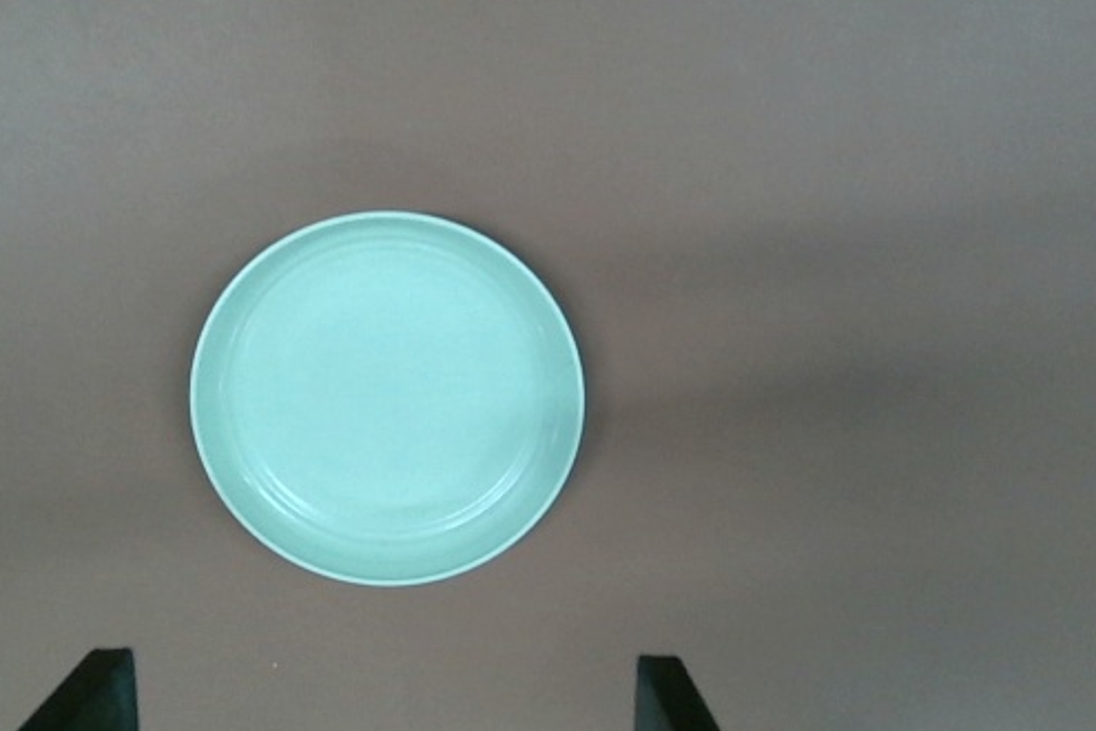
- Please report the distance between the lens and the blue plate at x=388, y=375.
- About 45 centimetres
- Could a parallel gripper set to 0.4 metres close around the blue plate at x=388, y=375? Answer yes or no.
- Yes
